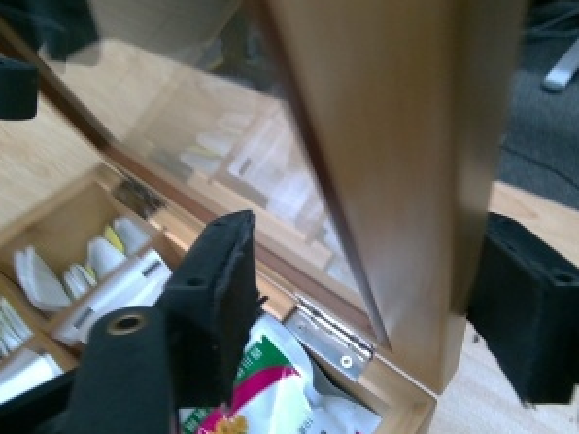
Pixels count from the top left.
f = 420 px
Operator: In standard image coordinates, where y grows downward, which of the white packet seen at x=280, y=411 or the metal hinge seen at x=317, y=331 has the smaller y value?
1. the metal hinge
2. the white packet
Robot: 1
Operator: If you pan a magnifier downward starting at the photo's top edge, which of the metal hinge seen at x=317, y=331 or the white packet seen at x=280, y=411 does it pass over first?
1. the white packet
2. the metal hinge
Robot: 2
